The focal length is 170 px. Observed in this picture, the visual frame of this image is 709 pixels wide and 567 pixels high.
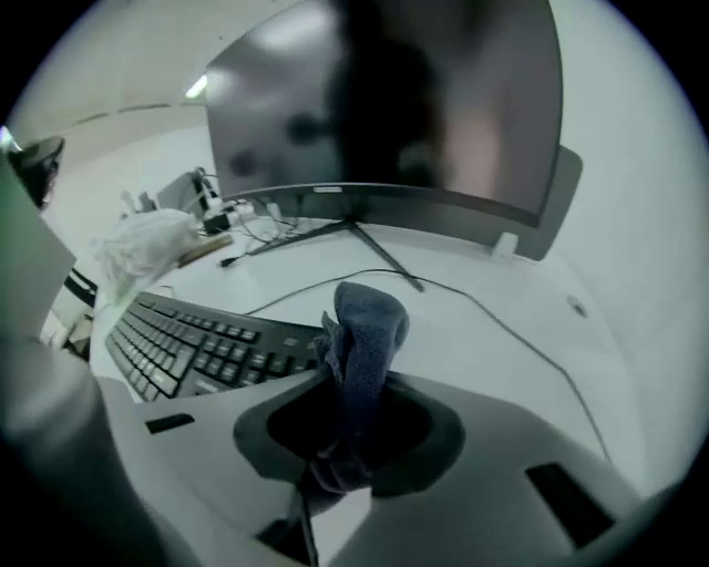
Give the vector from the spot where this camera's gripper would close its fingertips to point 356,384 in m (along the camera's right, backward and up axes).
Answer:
(0.008, 0.024, -0.001)

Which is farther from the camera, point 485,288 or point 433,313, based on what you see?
point 485,288

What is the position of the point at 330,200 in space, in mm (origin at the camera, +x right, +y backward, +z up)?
(-57, -366, 196)

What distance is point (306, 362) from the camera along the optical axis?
127 millimetres

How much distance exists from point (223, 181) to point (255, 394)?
0.452 m

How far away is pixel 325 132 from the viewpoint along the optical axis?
18.8 cm

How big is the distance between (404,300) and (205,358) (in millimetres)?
226

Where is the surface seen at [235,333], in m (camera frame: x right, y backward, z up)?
(-0.119, -0.143, -0.049)

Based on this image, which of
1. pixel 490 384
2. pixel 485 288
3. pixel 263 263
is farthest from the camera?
pixel 263 263

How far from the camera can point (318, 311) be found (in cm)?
19.4

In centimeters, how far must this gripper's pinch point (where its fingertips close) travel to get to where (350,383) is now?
2.3

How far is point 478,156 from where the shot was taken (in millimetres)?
148

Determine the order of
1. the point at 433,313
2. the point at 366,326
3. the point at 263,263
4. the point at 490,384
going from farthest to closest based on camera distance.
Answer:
the point at 263,263, the point at 433,313, the point at 490,384, the point at 366,326

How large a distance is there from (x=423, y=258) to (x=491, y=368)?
19.1cm

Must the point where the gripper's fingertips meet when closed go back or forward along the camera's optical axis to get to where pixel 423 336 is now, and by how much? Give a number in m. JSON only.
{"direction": "forward", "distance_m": 0.059}

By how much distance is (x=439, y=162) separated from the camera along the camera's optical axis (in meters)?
0.170

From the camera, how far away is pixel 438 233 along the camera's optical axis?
1.087 ft

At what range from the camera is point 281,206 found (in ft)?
1.389

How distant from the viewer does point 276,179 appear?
255 mm

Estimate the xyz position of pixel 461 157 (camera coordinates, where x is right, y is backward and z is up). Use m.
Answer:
(0.132, -0.157, 0.157)

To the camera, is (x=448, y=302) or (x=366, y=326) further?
(x=448, y=302)

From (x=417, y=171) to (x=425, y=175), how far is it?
13 mm

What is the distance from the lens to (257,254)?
0.308m

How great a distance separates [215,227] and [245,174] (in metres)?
0.279

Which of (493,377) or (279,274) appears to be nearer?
(493,377)

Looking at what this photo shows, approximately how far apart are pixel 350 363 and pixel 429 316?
0.131 meters

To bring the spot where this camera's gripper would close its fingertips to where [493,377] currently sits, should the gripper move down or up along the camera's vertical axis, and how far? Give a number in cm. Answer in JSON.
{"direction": "down", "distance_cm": 3.7}
